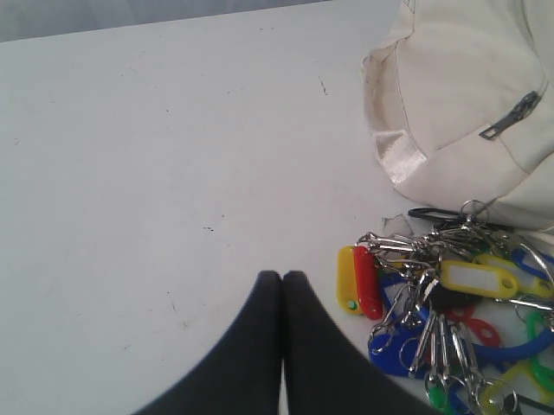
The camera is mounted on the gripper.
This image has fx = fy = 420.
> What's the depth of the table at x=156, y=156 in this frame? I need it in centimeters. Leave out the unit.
41.1
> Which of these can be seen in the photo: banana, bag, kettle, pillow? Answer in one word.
Bag
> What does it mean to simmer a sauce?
Cook it just below boiling
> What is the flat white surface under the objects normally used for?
Putting things on
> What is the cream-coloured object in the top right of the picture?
A fabric bag
